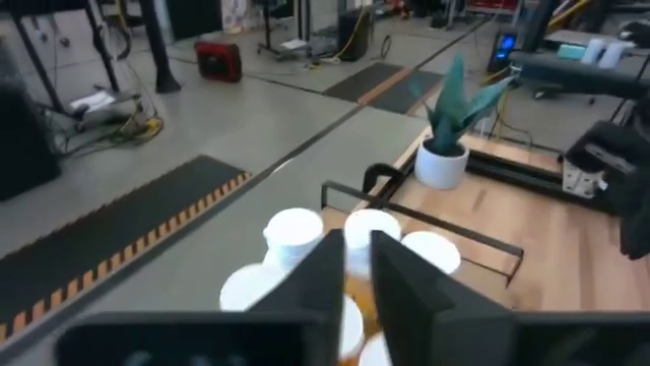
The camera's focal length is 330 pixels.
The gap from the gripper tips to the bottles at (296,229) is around 12.6 cm.
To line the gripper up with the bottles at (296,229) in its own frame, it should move 3.3 cm to the left and 5.2 cm down.
